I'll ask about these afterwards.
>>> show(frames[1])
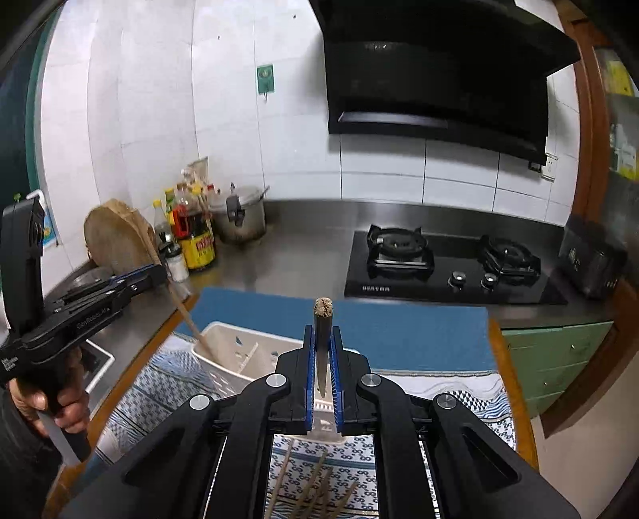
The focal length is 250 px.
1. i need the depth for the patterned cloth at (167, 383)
35.8cm
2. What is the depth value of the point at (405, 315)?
47.1cm
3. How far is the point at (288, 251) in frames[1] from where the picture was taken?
84.3cm
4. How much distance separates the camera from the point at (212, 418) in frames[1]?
6.1cm
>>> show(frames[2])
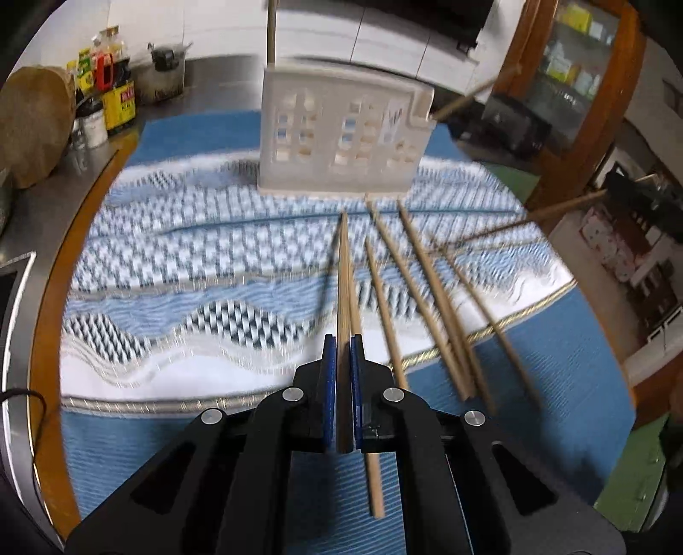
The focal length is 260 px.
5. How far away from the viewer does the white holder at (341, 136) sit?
23.7cm
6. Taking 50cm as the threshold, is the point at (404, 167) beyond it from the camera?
no
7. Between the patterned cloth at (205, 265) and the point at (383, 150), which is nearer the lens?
the patterned cloth at (205, 265)
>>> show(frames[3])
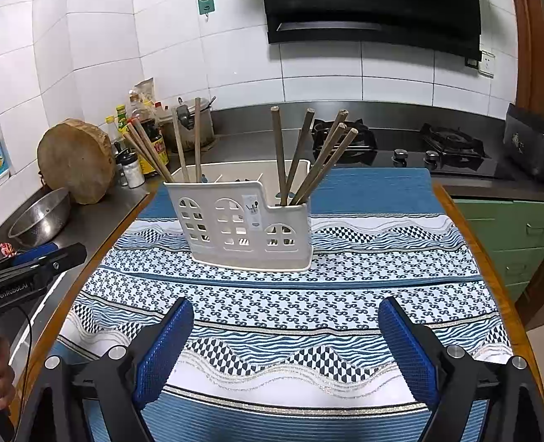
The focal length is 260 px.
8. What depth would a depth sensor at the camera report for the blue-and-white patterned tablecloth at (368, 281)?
32.1cm
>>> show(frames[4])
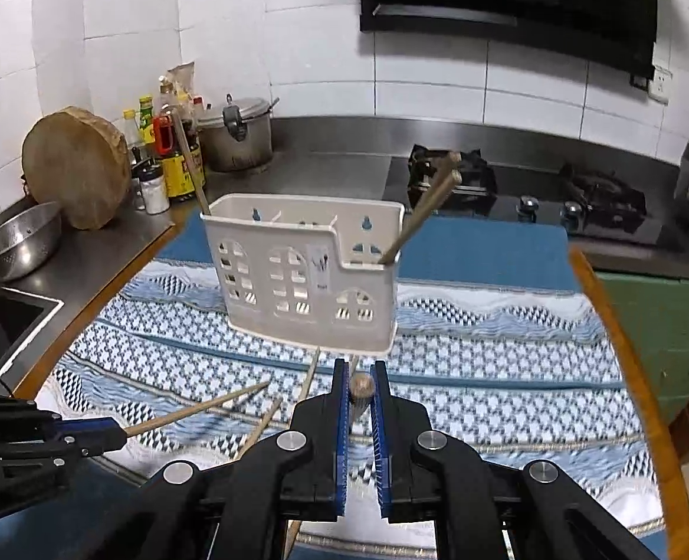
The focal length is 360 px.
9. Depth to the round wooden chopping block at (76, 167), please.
63.4cm
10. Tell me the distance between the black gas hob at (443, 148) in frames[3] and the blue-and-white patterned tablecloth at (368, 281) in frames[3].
69.9cm
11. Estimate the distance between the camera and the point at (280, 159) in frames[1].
92.4cm
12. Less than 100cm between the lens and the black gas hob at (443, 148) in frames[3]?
yes
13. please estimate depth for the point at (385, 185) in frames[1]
89.8cm
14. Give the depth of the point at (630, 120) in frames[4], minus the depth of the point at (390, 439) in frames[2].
74.9cm
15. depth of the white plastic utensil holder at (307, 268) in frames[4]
32.7cm
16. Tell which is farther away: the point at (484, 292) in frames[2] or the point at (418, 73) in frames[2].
the point at (418, 73) in frames[2]
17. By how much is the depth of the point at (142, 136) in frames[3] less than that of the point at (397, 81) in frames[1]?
32.1cm
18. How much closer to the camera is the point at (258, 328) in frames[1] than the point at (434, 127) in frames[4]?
49.5cm
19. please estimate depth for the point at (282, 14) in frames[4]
87.3cm
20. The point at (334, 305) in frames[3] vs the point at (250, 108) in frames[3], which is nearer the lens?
the point at (334, 305) in frames[3]
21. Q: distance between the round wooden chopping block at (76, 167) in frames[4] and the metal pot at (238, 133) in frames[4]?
40.3cm
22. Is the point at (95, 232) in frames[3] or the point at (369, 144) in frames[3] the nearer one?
the point at (95, 232) in frames[3]
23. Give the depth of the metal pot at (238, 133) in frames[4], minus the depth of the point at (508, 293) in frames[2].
51.7cm
